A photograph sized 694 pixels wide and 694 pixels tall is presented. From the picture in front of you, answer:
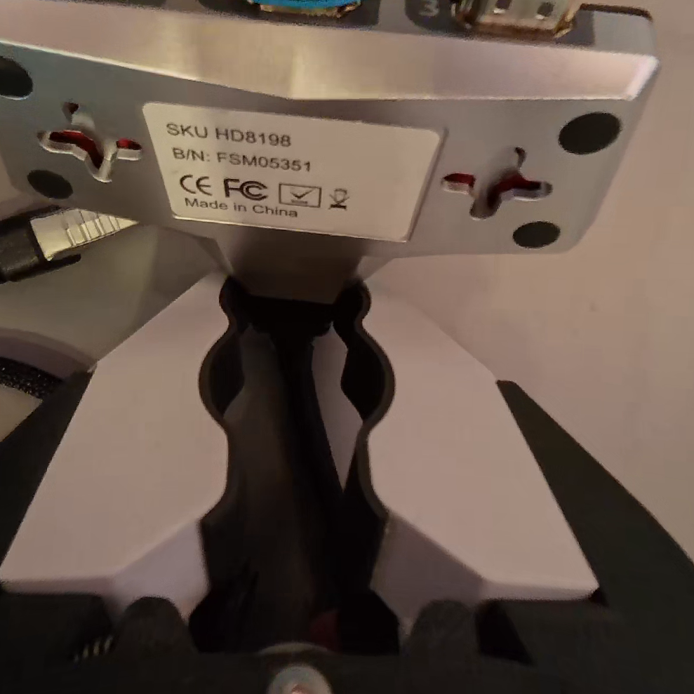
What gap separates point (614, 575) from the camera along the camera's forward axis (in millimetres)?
69

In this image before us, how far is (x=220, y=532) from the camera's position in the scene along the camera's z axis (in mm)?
71

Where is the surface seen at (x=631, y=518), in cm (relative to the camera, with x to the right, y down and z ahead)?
(3.5, 2.1, 7.6)

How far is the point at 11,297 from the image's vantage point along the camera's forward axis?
143 mm

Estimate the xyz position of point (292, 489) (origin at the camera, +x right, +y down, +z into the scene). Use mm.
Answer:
(-16, 37, 153)

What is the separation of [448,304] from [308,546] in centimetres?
7.7

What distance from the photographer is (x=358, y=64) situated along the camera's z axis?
70mm

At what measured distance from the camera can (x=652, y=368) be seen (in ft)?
0.568

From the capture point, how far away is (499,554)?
0.070 metres

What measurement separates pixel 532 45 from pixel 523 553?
0.061 meters

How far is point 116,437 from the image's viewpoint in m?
0.079

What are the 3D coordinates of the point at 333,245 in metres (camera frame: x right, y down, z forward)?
(-0.003, -0.018, 0.099)

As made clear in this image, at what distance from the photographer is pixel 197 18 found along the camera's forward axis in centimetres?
6.7

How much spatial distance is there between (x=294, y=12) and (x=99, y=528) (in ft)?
0.224

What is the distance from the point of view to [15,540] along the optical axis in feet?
0.213
